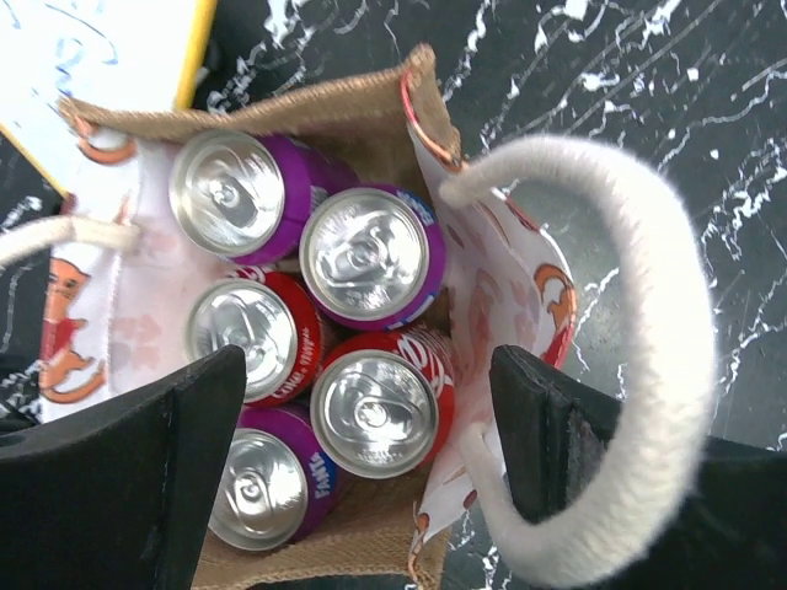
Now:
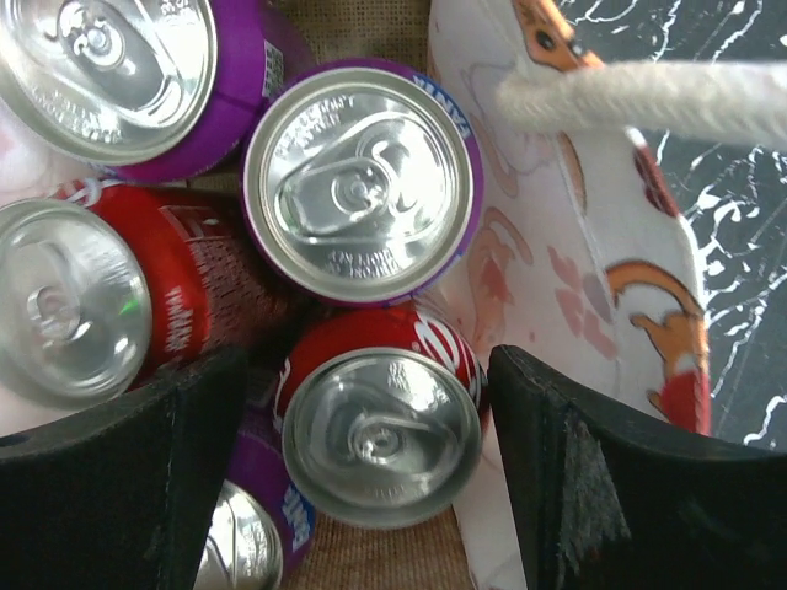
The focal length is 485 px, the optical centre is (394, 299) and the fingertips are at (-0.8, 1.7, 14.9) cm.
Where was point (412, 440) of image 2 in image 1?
[394, 414]
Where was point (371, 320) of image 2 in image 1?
[372, 336]
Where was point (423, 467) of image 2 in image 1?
[402, 433]
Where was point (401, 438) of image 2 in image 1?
[386, 412]
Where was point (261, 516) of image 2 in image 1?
[297, 469]
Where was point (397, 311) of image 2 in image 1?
[393, 333]
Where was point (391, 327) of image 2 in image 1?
[384, 340]
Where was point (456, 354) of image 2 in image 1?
[425, 360]
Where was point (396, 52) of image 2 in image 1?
[414, 174]
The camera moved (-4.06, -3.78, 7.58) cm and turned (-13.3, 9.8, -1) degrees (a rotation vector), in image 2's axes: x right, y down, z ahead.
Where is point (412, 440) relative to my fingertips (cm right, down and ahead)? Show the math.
Same point in image 1: (394, 414)
Lens distortion: small
With the camera's turn undone = (394, 414) rotated by (13.3, -9.8, 1) degrees = (310, 299)
Parallax in y = 299 − 440 = -141 px
Pixels from centre = 299 − 299 = 0 px
Depth = (focal length × move down − pixels from centre × move ahead) / parallax = (485 × (-3.78) − 0 × 7.58) / (-141) = (-1833.3 − 0) / (-141) = -1833.3 / (-141) = 13.0 cm
Right of the camera = (x − centre x) × depth / focal length = (412 − 394) × 13.0 / 485 = 0.5 cm
Down from the camera = (y − centre y) × depth / focal length = (440 − 299) × 13.0 / 485 = 3.8 cm
From the fingertips = (right, down, depth) − fingertips = (0.5, 3.8, 13.0) − (-0.8, 1.7, 14.9) = (1.3, 2.1, -1.9) cm
Is that point where the fingertips would close? maybe
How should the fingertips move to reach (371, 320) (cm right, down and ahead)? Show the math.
Same point in image 1: (372, 336)
Lens distortion: small
With the camera's turn undone = (372, 336) rotated by (13.3, -9.8, 1) degrees = (287, 221)
Parallax in y = 221 − 320 = -99 px
Pixels from centre = 221 − 299 = -78 px
Depth = (focal length × move down − pixels from centre × move ahead) / parallax = (485 × (-3.78) − (-78) × 7.58) / (-99) = (-1833.3 − (-591.24)) / (-99) = -1242.06 / (-99) = 12.5 cm
Right of the camera = (x − centre x) × depth / focal length = (371 − 394) × 12.5 / 485 = -0.6 cm
Down from the camera = (y − centre y) × depth / focal length = (320 − 299) × 12.5 / 485 = 0.5 cm
From the fingertips = (right, down, depth) − fingertips = (-0.6, 0.5, 12.5) − (-0.8, 1.7, 14.9) = (0.2, -1.2, -2.4) cm
Is that point where the fingertips would close? no
